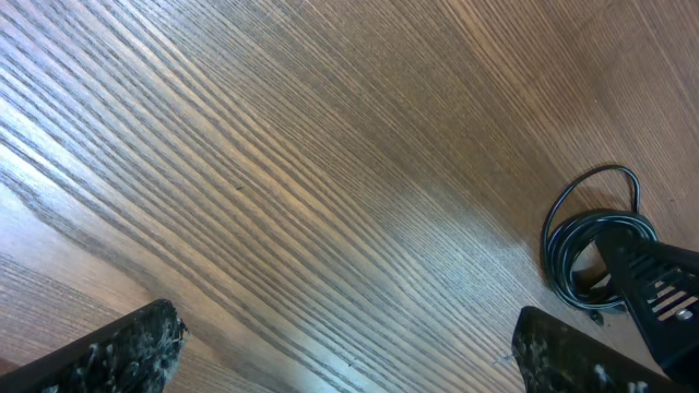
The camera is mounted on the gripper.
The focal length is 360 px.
The camera is separated from pixel column 454, row 214 by 252 millimeters.
Of pixel column 484, row 333 and pixel column 485, row 69, the one with the larger depth is pixel column 484, row 333.
From the lens, pixel column 227, row 234 is about 219 millimeters away.
The camera sees pixel column 131, row 265 at a depth of 212 millimeters.
The image puts pixel column 229, row 108 at a depth of 197 millimeters.
In this image, the depth of pixel column 374, row 140 is roughly 221 millimeters.
